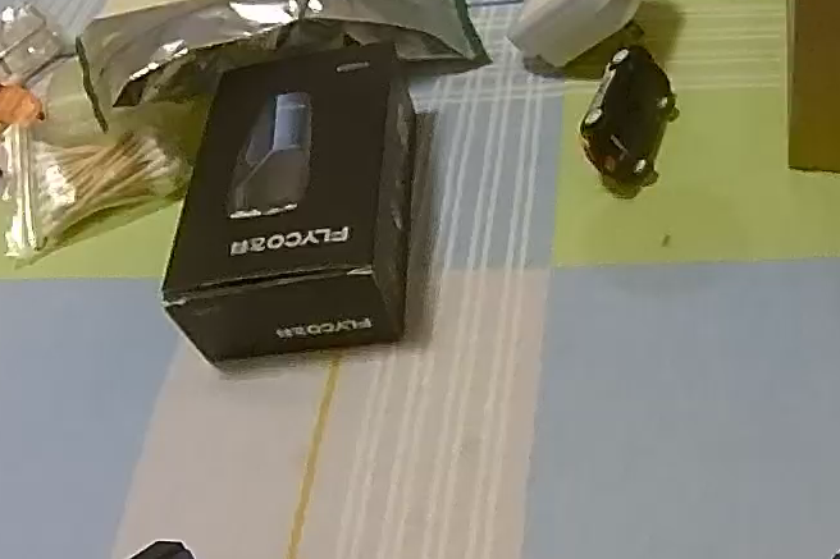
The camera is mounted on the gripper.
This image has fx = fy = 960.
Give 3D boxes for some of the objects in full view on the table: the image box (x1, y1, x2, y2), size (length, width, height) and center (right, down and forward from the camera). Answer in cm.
1. black shaver box: [163, 45, 415, 362], [12.4, 8.2, 4.4], [-4.2, -3.0, 37.0] cm
2. black toy car: [580, 43, 676, 189], [6.1, 2.5, 2.6], [8.4, -6.4, 37.1] cm

